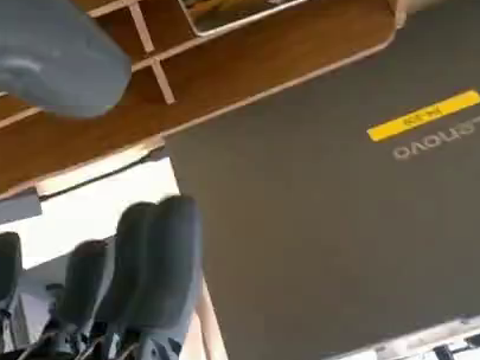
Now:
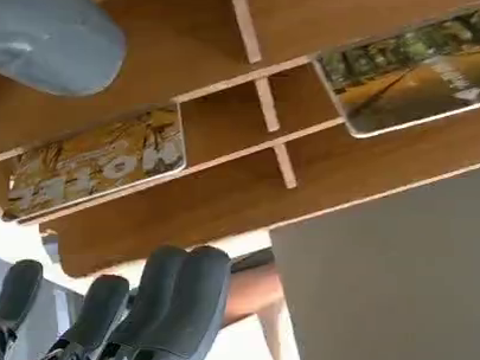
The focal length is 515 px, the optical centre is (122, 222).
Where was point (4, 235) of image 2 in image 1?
out of view
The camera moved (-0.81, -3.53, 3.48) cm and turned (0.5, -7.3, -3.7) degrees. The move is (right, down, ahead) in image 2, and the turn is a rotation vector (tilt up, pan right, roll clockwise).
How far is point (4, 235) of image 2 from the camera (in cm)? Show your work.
Match in image 1: out of view, so can't triangulate
Depth ≈ 44.1 cm
